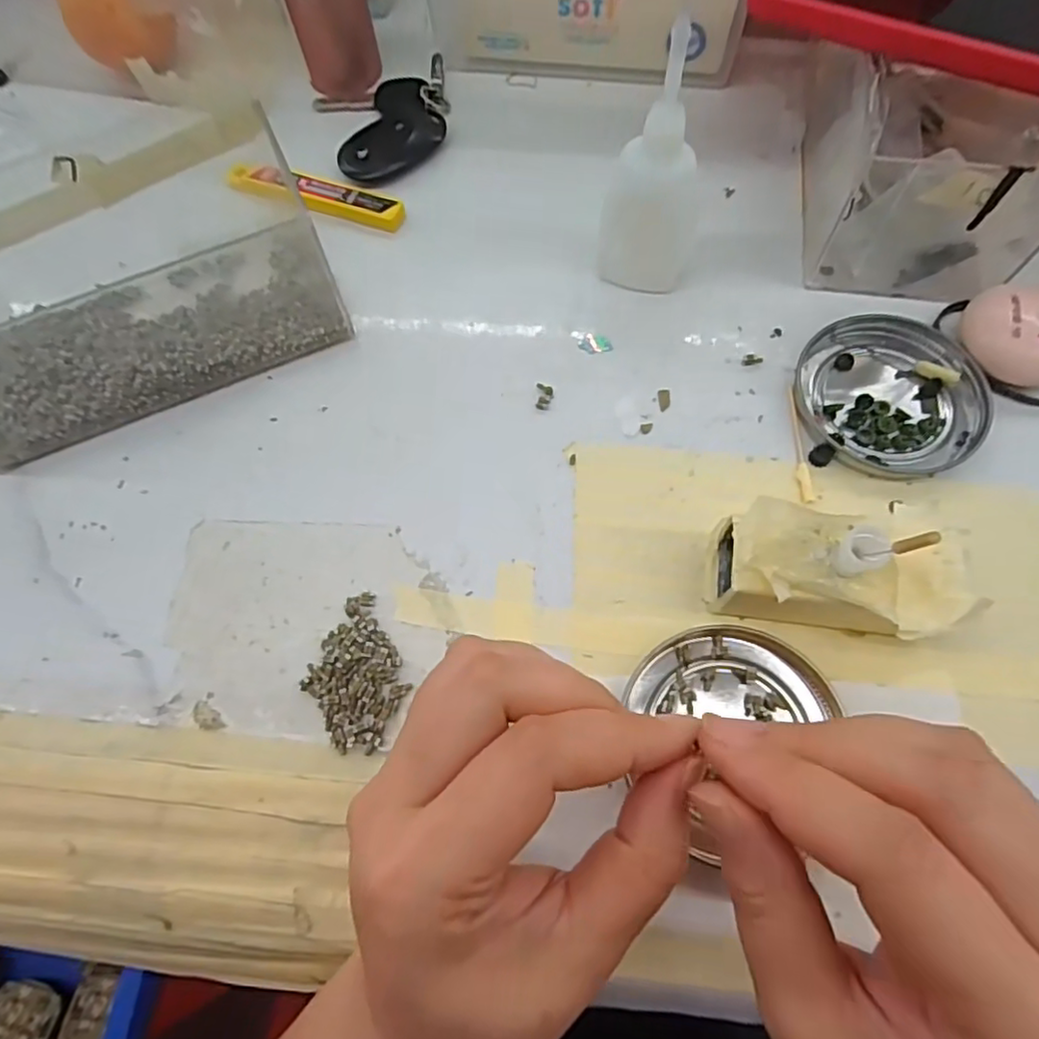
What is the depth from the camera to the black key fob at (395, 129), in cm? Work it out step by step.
Edges: (441, 54), (360, 185)
Actual span across the line of sight ≈ 8.7 cm
Span in the image = √((441 - 360)² + (185 - 54)²) = 154 px
Focal length ≈ 640 px
Distance from the camera = focal length · actual span / span in the image = 640 · 8.7 / 154 = 36.2 cm
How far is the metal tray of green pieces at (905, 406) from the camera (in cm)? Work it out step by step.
Edges: (793, 396), (992, 396)
Actual span across the line of sight ≈ 8.7 cm
Span in the image = 992 - 793 = 199 px
Distance from the camera = focal length · actual span / span in the image = 640 · 8.7 / 199 = 28.0 cm
